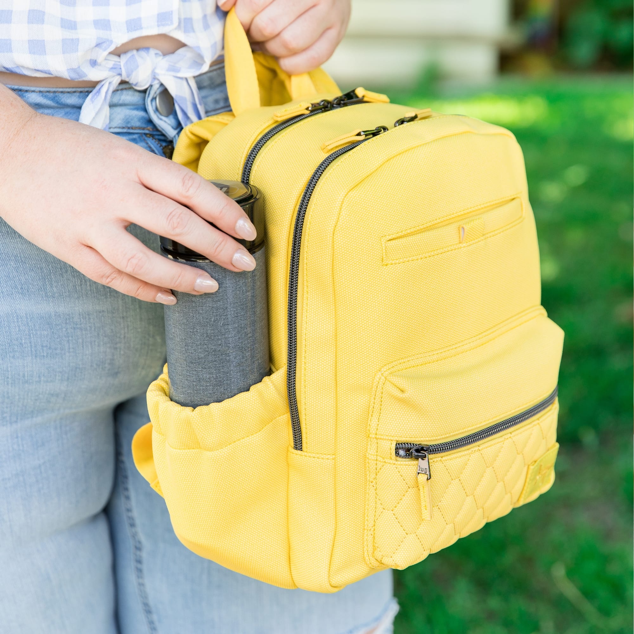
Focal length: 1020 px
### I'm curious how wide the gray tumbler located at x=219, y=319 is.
Approximately 6.4 cm.

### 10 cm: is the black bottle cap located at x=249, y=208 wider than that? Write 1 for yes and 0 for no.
0

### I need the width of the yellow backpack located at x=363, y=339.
26.2 cm, roughly.

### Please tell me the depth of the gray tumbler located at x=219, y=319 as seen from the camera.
It's roughly 62.6 cm from the lens.

